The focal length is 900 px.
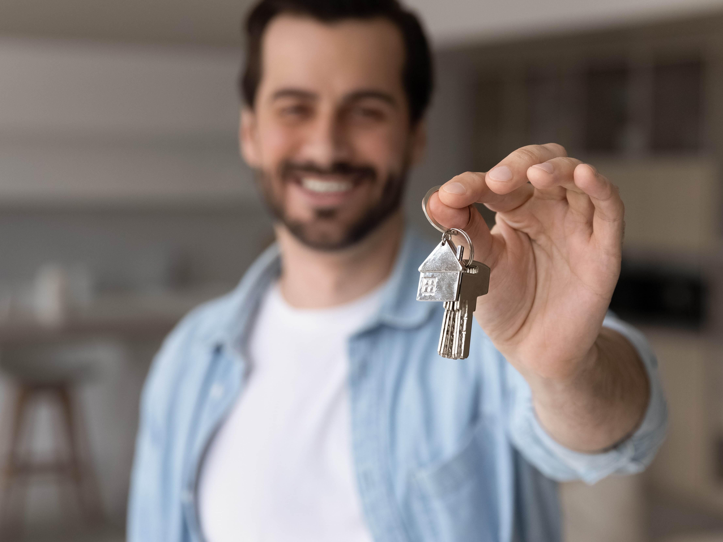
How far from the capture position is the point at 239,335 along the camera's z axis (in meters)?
1.34

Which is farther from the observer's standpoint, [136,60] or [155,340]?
[136,60]

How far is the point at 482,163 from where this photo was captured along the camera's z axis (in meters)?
5.84

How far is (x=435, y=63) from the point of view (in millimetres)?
5782

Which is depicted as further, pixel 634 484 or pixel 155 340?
pixel 155 340

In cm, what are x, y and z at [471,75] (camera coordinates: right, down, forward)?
(73, -129, 593)

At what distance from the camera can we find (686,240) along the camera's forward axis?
14.7 ft

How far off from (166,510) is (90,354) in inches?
120

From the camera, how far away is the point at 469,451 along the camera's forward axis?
1.12 m

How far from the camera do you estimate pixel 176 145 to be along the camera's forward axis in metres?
5.25

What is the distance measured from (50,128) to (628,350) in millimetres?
4350

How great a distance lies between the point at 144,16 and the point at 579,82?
8.40 ft

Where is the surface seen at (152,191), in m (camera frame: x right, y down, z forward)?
(-1.22, -0.46, 5.21)

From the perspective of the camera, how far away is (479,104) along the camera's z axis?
5876 millimetres

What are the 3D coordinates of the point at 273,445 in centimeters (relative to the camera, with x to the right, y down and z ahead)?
(-12, 23, 121)

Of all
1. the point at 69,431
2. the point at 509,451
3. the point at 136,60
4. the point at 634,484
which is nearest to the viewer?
the point at 509,451

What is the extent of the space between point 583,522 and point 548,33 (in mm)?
3215

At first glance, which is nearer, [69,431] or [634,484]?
[634,484]

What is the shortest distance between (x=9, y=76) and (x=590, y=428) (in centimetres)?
444

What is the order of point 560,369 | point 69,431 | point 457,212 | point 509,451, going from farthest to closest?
1. point 69,431
2. point 509,451
3. point 560,369
4. point 457,212

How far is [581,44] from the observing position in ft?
15.5

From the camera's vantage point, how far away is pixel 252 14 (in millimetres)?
1345

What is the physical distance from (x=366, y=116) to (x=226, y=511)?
0.57 meters
